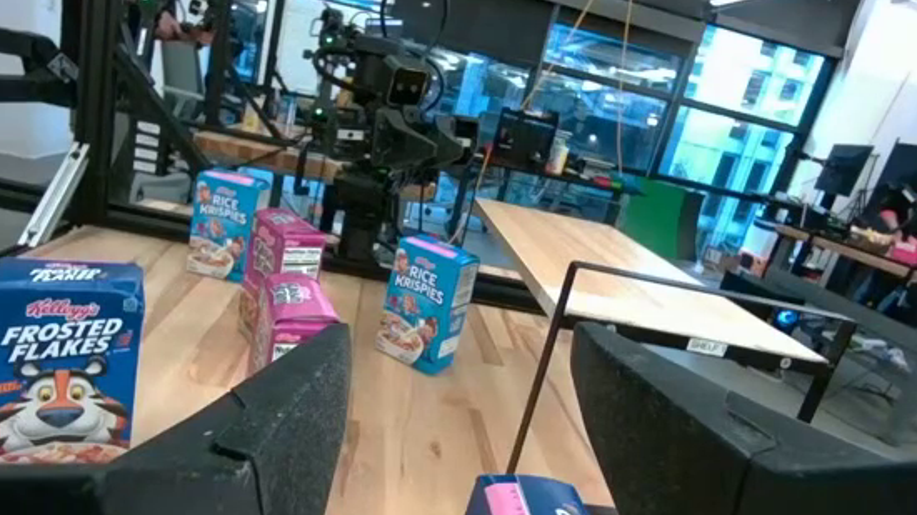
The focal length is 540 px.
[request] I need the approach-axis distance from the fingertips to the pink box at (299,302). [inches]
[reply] 8.4 in
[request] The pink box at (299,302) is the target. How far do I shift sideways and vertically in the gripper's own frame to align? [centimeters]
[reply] Left by 8.9 cm, down by 9.0 cm
